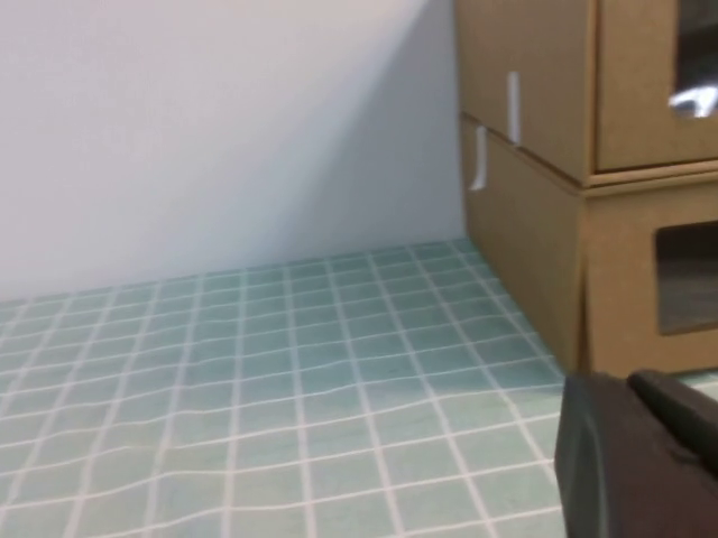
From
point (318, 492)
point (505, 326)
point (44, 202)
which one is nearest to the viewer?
point (318, 492)

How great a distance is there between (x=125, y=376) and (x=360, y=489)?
266mm

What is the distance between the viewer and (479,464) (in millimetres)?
424

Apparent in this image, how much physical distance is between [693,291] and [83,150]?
60.7 centimetres

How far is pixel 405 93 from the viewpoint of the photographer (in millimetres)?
744

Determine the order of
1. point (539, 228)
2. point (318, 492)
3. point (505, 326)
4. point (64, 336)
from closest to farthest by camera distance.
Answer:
1. point (318, 492)
2. point (539, 228)
3. point (505, 326)
4. point (64, 336)

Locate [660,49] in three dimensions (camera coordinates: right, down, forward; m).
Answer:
(0.179, -0.133, 0.399)

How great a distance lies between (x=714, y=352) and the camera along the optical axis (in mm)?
476

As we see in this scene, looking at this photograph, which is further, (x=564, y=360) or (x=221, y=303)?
(x=221, y=303)

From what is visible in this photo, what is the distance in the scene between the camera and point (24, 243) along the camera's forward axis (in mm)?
771

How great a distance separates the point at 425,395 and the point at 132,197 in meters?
0.433

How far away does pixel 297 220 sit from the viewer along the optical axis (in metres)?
0.785

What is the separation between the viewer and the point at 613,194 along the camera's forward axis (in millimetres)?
430

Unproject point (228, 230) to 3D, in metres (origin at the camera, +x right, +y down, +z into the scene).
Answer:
(-0.143, -0.055, 0.782)

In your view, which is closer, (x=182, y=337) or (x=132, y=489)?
(x=132, y=489)

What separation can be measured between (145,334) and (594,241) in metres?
0.424

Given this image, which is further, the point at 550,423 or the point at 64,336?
the point at 64,336

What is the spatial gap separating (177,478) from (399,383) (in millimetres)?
175

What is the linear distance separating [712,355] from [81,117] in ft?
2.079

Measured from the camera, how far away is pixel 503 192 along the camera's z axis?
0.613 m

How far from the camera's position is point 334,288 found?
709mm

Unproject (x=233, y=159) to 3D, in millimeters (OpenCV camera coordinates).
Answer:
(-131, -131, 754)

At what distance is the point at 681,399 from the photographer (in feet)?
0.336
